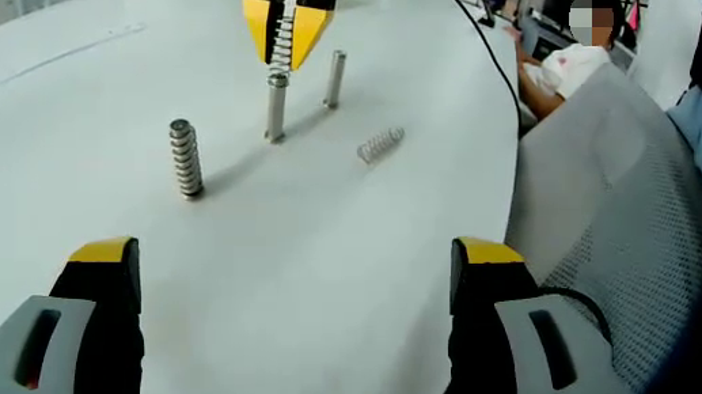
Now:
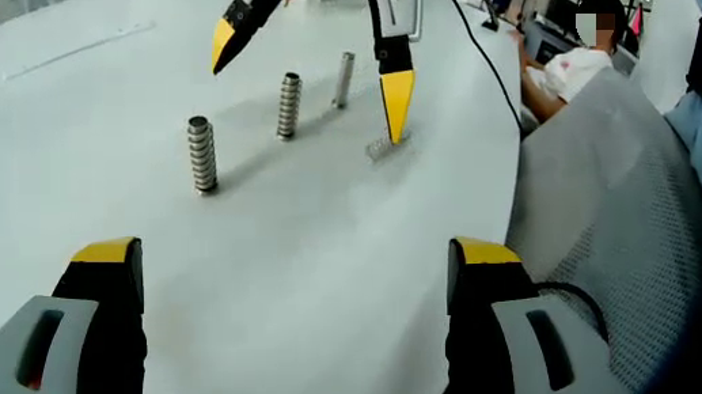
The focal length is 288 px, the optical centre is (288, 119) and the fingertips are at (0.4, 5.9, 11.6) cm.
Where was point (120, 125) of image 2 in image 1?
[108, 129]
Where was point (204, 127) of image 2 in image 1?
[186, 130]
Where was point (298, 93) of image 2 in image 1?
[285, 94]
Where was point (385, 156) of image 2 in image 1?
[378, 158]
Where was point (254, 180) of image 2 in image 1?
[242, 183]
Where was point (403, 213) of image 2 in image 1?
[398, 217]
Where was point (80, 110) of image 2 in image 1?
[70, 114]
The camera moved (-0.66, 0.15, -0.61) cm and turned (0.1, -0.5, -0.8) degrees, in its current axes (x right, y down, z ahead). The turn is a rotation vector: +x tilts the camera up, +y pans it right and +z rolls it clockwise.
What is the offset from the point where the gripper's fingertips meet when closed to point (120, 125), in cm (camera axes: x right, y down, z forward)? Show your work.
Same point in image 1: (108, 129)
Lens distortion: too large to triangulate
Estimated depth ≈ 23.3 cm
Right of the camera ≈ -15.5 cm
Down from the camera ≈ 0.6 cm
From the fingertips = (right, down, depth) - fingertips = (-15.5, 0.6, 23.3) - (0.4, 5.9, 11.6) = (-15.9, -5.3, 11.7) cm
Would closing now pinch that exact spot? no
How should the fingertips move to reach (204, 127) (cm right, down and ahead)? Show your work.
Same point in image 1: (186, 130)
Lens distortion: too large to triangulate
Estimated depth ≈ 15.6 cm
Right of the camera ≈ -4.7 cm
Down from the camera ≈ 0.4 cm
From the fingertips = (right, down, depth) - fingertips = (-4.7, 0.4, 15.6) - (0.4, 5.9, 11.6) = (-5.1, -5.5, 4.0) cm
Would closing now pinch that exact spot? no
